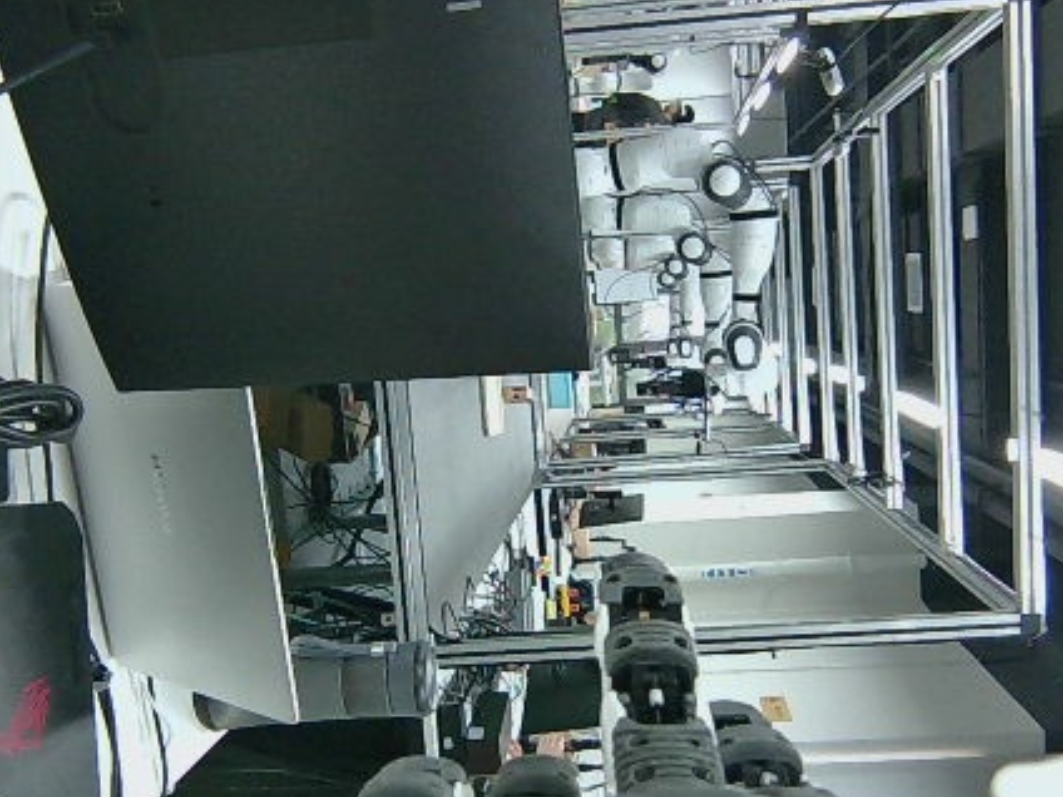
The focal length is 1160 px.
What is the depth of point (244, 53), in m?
0.63
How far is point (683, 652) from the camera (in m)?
0.21
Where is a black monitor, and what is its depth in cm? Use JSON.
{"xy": [309, 91], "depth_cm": 64.0}
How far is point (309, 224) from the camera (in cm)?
68.6
